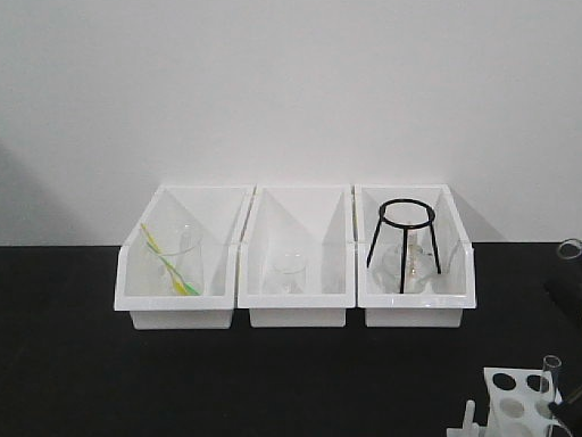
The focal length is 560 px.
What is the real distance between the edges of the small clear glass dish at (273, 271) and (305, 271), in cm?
5.0
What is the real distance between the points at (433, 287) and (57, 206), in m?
0.630
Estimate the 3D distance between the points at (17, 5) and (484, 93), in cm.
69.2
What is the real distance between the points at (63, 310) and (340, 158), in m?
0.468
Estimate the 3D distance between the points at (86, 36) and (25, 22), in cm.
8.4
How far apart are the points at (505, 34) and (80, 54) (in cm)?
63.1
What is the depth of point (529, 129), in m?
0.881
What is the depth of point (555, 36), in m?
0.831
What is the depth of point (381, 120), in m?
0.874
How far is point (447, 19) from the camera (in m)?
0.809
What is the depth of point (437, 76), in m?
0.842
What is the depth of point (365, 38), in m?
0.819
